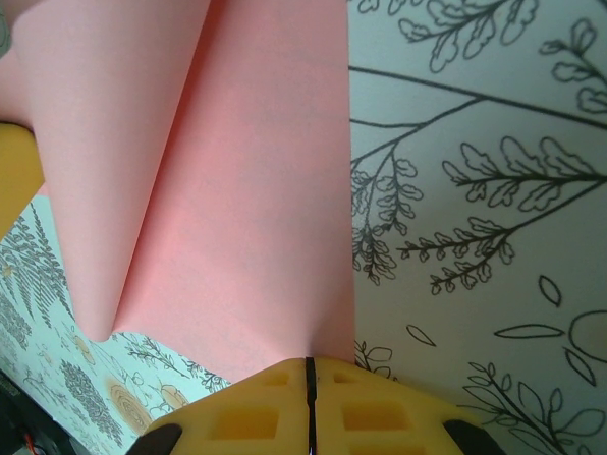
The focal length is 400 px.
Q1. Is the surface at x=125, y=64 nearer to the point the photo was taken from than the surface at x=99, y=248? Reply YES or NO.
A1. YES

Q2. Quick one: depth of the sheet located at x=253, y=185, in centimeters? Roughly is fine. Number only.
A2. 8

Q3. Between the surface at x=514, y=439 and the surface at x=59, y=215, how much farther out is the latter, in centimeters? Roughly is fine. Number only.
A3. 2

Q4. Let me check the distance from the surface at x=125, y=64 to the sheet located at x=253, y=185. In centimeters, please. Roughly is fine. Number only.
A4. 3

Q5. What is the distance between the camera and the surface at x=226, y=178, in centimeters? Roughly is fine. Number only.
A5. 8

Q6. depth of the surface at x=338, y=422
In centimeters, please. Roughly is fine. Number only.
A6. 6

